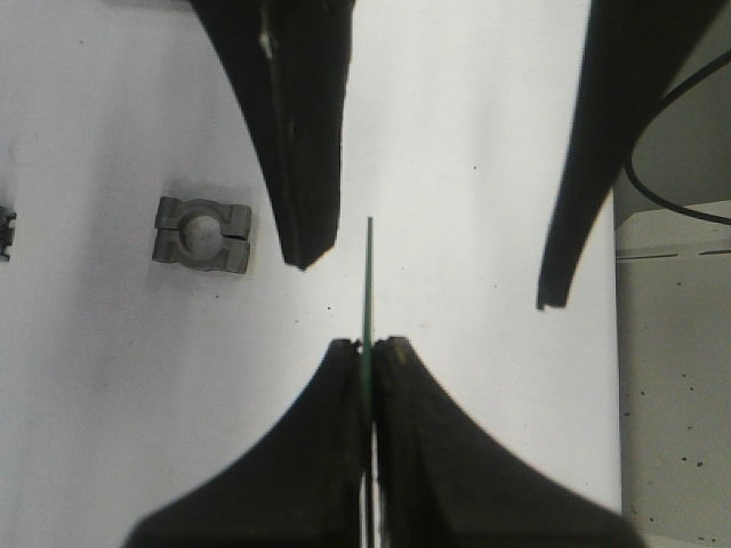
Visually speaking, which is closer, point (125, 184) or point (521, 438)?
point (521, 438)

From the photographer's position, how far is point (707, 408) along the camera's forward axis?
0.627 meters

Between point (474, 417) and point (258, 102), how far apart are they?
23.9cm

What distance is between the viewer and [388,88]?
13.63 inches

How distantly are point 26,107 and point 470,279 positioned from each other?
0.284 m

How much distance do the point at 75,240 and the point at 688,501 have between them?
681 millimetres

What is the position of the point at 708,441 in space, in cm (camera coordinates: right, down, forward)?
(37.7, 21.2, 62.1)

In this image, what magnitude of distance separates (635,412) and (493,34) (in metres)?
0.575

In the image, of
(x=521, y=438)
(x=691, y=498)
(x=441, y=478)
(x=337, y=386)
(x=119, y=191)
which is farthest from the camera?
(x=691, y=498)

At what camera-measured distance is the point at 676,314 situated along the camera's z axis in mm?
685

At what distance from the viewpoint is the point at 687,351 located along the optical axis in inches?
26.04

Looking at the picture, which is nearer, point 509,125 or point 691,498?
point 509,125

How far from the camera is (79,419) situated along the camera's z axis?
1.007 feet

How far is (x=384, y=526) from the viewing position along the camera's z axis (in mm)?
91

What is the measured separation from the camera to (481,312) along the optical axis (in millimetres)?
320

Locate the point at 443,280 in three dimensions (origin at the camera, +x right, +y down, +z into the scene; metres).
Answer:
(0.045, 0.018, 0.323)

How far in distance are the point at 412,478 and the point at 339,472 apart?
1.0 centimetres

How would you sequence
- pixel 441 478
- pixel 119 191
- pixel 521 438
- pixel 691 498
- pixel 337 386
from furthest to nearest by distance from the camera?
pixel 691 498 > pixel 119 191 > pixel 521 438 > pixel 337 386 > pixel 441 478

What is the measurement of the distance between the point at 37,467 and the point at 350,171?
235mm

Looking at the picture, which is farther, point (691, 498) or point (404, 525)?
point (691, 498)

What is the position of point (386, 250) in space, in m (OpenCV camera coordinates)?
(0.012, 0.001, 0.326)

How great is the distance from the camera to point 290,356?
31.4 centimetres

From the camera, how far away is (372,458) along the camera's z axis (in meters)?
0.107
